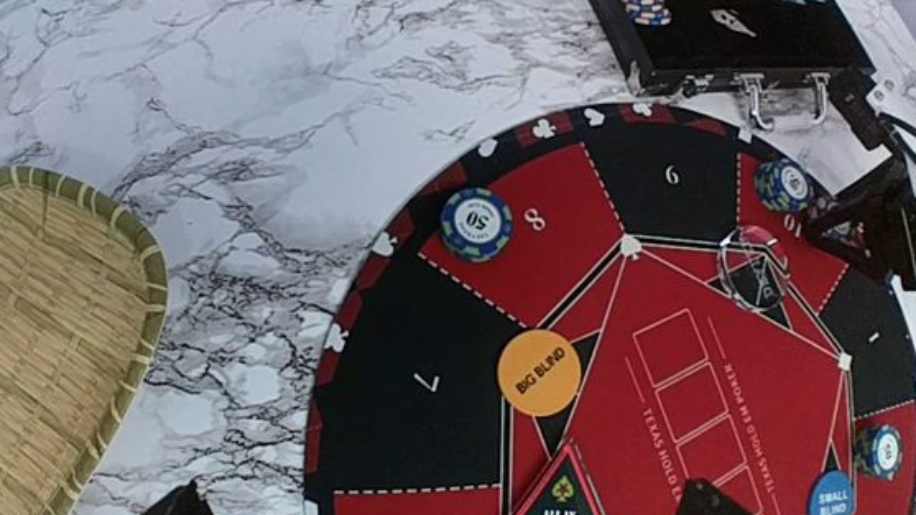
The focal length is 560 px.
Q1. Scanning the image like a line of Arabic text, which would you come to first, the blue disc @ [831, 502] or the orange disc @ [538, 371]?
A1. the blue disc

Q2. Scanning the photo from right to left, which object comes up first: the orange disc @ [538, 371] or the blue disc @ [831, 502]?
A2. the blue disc

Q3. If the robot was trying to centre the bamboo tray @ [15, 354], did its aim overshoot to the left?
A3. no

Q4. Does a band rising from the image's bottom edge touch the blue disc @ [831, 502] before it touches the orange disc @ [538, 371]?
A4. yes

